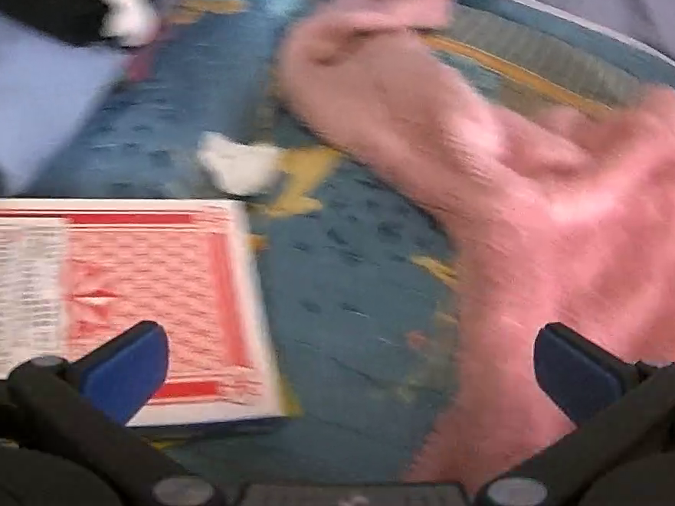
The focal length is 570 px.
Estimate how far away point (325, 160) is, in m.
0.39
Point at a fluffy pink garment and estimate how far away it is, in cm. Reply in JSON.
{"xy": [666, 239], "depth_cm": 33.8}
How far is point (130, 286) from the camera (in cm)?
24.4
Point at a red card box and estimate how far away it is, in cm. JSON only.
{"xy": [83, 292], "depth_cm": 23.4}
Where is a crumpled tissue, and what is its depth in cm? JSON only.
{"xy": [240, 162], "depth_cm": 38.1}
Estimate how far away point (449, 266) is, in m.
0.32
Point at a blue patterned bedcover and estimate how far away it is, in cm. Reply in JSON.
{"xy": [359, 300], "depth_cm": 29.7}
